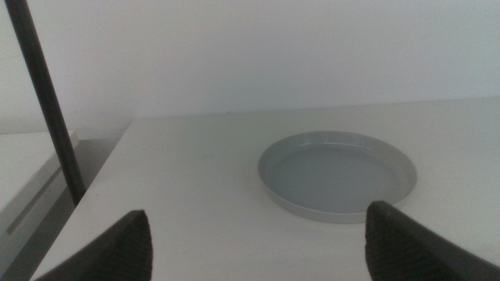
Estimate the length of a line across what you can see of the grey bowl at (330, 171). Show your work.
Real size ~ 18.2 cm
Edges: (260, 177), (416, 177)
Size in pixels = 416 - 260 = 156 px
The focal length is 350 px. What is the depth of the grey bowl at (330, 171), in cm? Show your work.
Distance from the camera = focal length * real size / size in pixels = 350 * 18.2 / 156 = 40.8 cm
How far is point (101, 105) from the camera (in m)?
0.639
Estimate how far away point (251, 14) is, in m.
0.567
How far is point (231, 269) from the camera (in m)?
0.321
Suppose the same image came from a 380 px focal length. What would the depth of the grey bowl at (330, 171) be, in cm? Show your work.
Distance from the camera = focal length * real size / size in pixels = 380 * 18.2 / 156 = 44.3 cm
